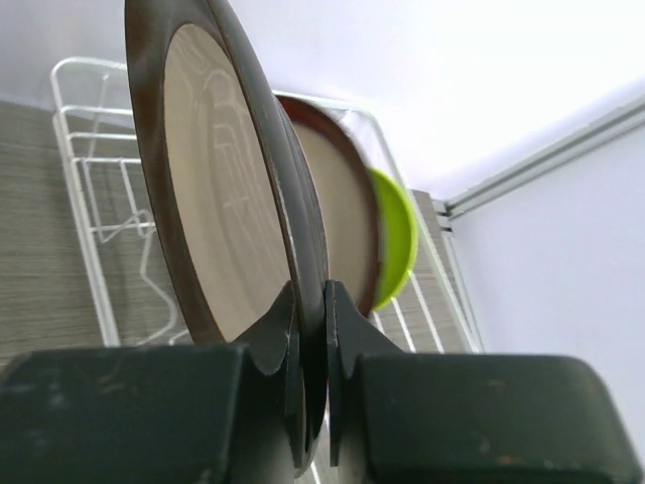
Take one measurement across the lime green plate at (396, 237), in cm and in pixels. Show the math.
Physical span ≈ 10.5 cm
Opposite edges: (392, 179), (396, 296)
Apparent span = sqrt((396 - 392)^2 + (296 - 179)^2) = 117 px
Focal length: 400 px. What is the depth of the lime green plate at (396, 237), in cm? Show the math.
Distance = focal length * physical span / apparent span = 400 * 10.5 / 117 = 35.9 cm
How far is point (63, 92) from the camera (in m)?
0.33
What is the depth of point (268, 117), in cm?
10.7
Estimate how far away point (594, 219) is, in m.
0.56
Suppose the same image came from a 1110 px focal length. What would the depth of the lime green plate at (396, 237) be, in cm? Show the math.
Distance = focal length * physical span / apparent span = 1110 * 10.5 / 117 = 99.6 cm
